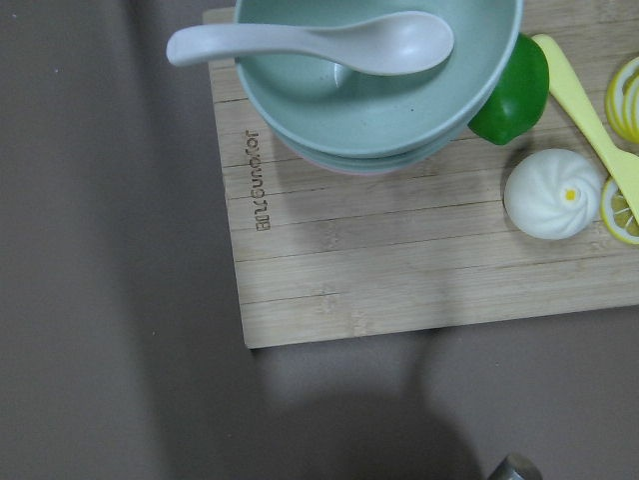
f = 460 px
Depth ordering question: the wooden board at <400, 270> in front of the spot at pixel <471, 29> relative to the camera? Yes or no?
No.

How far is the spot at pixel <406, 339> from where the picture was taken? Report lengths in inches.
13.5 inches.

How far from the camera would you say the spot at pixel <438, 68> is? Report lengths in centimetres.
25.2 centimetres.

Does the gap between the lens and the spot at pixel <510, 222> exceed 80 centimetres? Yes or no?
No.

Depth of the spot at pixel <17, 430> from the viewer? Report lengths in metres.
0.354 metres.

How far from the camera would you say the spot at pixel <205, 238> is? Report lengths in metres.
0.339 metres.

